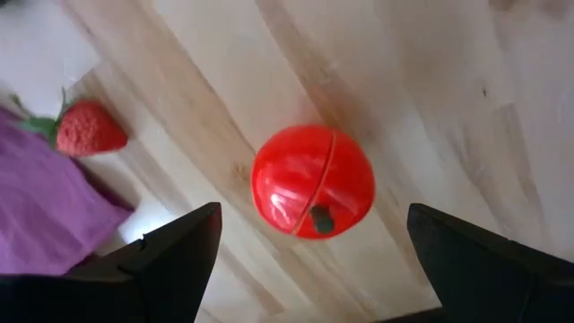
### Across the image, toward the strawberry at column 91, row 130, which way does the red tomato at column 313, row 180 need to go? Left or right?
Left

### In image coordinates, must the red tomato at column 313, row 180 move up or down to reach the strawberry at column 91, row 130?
Up

